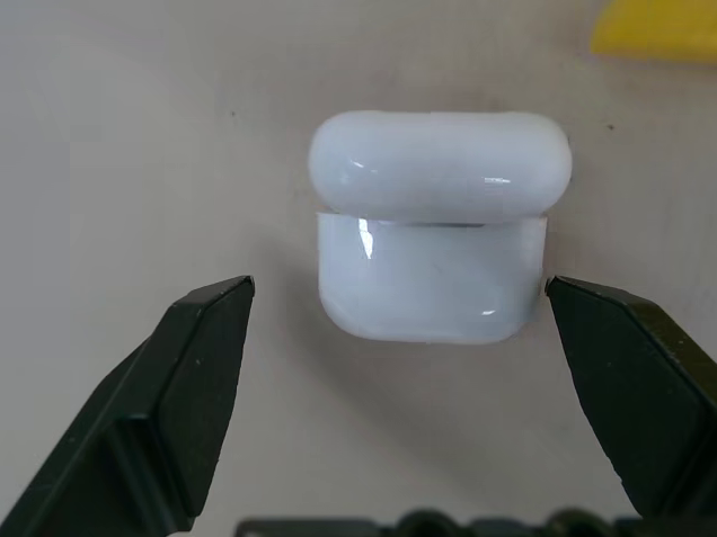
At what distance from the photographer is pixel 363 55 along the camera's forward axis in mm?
107

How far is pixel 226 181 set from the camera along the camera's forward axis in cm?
11.4

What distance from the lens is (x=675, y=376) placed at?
6.3 centimetres

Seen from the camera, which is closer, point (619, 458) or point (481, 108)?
point (619, 458)

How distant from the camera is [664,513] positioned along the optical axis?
0.064m

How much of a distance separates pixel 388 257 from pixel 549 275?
4.0 centimetres

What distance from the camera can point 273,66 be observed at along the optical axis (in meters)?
0.111

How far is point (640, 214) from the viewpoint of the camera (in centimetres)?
10.1

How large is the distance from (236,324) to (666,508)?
0.077 metres

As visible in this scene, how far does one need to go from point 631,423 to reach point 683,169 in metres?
0.063

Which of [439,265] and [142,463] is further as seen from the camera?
[439,265]

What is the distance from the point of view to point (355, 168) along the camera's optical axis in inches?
3.03

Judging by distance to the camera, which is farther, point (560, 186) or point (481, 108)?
point (481, 108)

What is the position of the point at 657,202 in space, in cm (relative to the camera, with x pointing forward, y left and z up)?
(10.1, -6.8, 1.5)

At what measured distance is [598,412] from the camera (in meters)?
0.080

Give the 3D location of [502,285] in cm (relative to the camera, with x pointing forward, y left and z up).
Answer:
(8.8, -2.8, -0.3)

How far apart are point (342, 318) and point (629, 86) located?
82 mm
